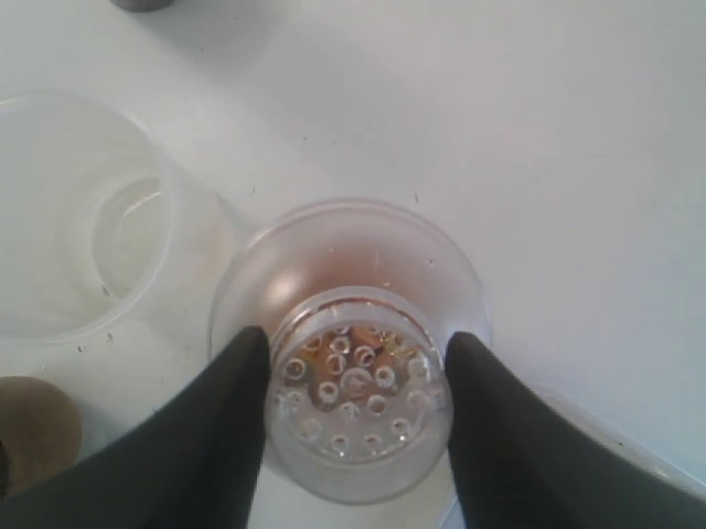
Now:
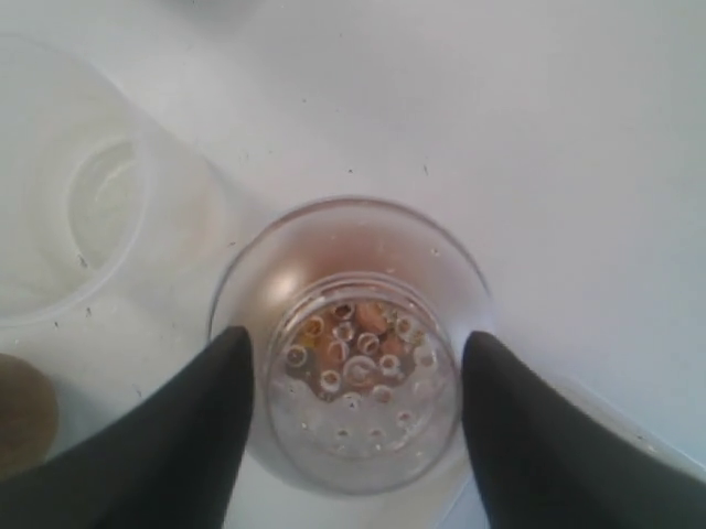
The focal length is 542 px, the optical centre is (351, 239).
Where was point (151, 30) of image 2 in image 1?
[167, 81]
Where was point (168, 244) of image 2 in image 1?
[182, 272]
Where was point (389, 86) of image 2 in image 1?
[382, 126]
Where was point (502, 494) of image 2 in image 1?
on the gripper
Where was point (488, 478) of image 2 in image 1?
on the gripper
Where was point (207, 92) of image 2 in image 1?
[218, 134]
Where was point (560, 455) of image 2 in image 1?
on the gripper
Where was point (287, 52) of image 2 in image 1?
[289, 97]
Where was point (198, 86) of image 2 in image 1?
[209, 129]
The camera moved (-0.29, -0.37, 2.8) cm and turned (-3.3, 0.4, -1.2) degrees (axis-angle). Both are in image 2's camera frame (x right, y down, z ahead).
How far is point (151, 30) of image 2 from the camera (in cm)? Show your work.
In image 1: (167, 81)
Lens distortion: small
Without the rotation = (167, 81) rotated by (3.3, -0.4, 1.2) degrees = (163, 42)
Shift in x = 163 − 151 = 12 px
Pixels from centre = 163 − 351 = -188 px
Depth = (focal length × move right − pixels from centre × move ahead) / shift = (542 × (-0.29) − (-188) × 2.8) / 12 = (-157.18 − (-526.4)) / 12 = 369.22 / 12 = 30.8 cm
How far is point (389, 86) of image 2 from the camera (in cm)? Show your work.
In image 1: (382, 126)
Lens distortion: small
Without the rotation = (382, 126) rotated by (3.3, -0.4, 1.2) degrees = (381, 94)
Shift in x = 381 − 389 = -8 px, too small to triangulate
Depth by eye ≈ 31.4 cm
